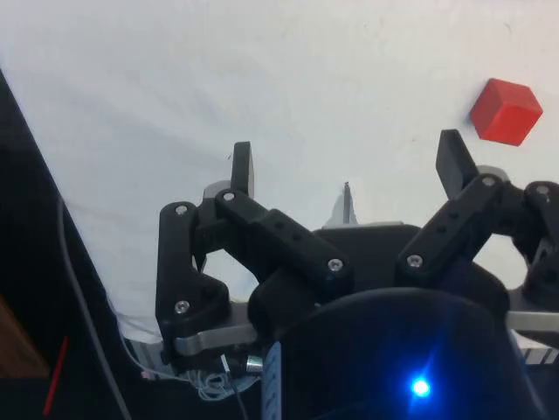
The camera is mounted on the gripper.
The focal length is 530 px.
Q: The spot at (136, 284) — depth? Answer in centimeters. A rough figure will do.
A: Its depth is about 85 cm.
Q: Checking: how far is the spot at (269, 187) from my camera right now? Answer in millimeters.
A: That's 703 mm.
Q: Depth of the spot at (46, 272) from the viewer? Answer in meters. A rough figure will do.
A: Roughly 1.02 m.
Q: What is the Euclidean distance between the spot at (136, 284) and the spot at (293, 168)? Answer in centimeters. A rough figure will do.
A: approx 34 cm
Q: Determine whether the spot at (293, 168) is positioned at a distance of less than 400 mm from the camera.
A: no
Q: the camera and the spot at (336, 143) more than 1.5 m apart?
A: no
